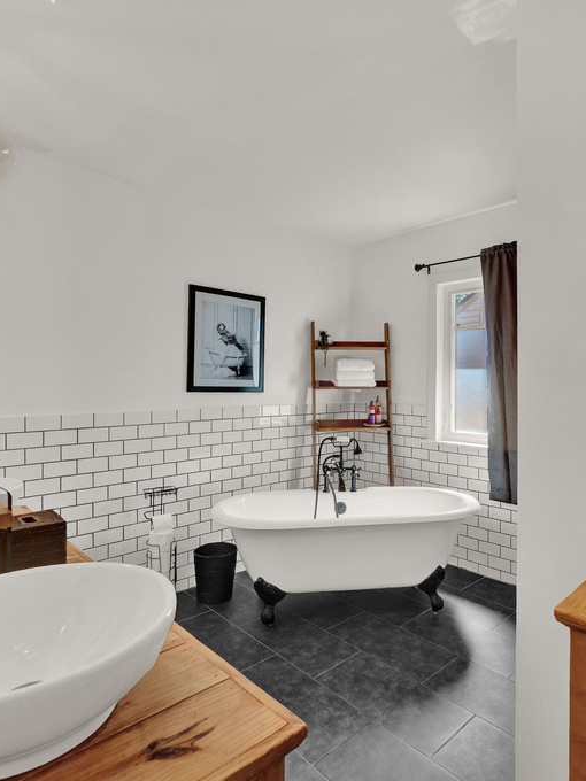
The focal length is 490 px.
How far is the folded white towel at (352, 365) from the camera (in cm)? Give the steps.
Opposite edges: (335, 364), (374, 365)
Actual size ≈ 32.1 cm
Size in the image = sqrt((374 - 335)^2 + (365 - 364)^2) = 39 px
Depth = focal length * actual size / size in the image = 490 * 32.1 / 39 = 403.3 cm
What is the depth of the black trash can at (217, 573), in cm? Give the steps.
Opposite edges: (215, 542), (215, 604)
Actual size ≈ 39.8 cm
Size in the image = 604 - 542 = 62 px
Depth = focal length * actual size / size in the image = 490 * 39.8 / 62 = 314.5 cm
